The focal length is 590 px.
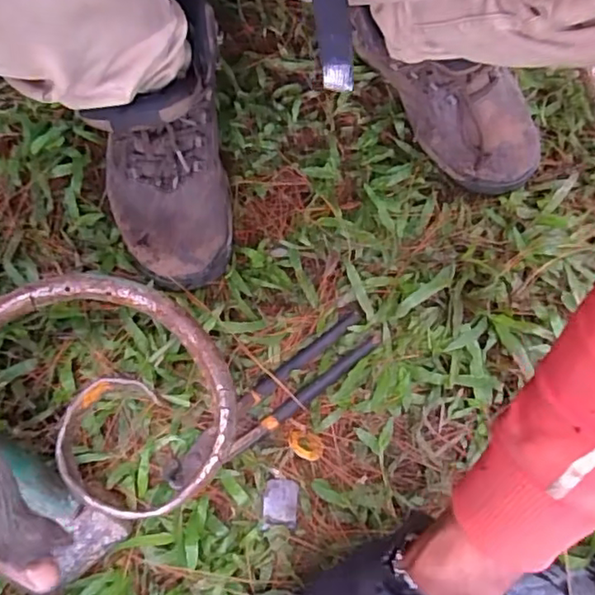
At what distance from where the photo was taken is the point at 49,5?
0.282m

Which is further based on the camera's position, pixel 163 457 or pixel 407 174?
pixel 407 174

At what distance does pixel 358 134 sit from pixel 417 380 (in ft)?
0.856

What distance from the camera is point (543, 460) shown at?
27.9 cm

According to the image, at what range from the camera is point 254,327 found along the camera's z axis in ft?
1.755

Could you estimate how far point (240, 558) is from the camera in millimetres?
475

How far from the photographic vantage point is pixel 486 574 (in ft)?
0.995

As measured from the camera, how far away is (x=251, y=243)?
58.4 cm

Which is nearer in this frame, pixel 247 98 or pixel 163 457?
pixel 163 457

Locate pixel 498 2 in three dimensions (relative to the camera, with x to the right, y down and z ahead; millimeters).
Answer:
(111, -163, 324)

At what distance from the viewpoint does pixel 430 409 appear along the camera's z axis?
0.529 meters

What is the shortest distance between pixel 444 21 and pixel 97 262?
36.4cm

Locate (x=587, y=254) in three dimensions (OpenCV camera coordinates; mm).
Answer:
(277, -41, 562)

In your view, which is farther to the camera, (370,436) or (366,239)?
(366,239)

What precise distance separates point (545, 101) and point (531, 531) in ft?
1.567

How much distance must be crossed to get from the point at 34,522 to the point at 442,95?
473 mm

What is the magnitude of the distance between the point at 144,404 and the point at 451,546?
0.303 m

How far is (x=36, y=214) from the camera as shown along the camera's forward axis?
22.05 inches

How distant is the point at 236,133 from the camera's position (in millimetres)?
598

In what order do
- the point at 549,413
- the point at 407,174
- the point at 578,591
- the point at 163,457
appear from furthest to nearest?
the point at 407,174 > the point at 163,457 > the point at 578,591 > the point at 549,413

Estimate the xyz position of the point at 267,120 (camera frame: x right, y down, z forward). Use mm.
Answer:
(-30, -181, 600)

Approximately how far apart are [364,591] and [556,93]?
525mm

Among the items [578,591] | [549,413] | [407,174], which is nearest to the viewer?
[549,413]
